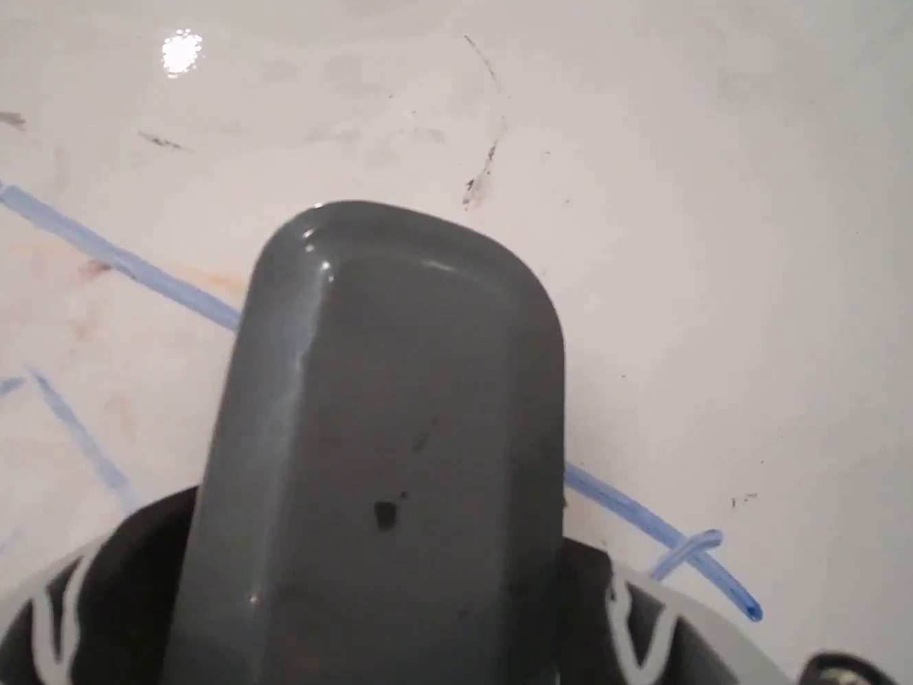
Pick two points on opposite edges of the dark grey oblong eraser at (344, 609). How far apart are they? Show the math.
Real span ≈ 5.5 cm
Opposite edges: (177, 595), (551, 628)
Span in the image = √((551 − 177)² + (628 − 595)²) = 375 px
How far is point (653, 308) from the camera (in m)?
0.162
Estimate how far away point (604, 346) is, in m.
0.153
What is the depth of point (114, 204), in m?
0.128
